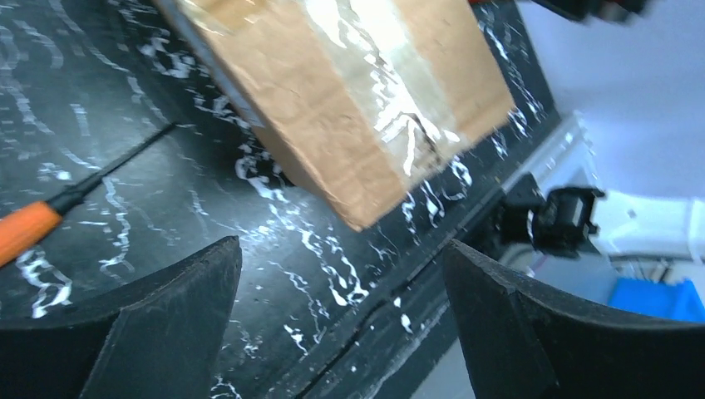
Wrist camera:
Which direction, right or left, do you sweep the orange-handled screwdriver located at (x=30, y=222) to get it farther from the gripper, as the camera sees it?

left

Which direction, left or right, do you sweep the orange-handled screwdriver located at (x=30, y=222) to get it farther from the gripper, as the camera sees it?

left

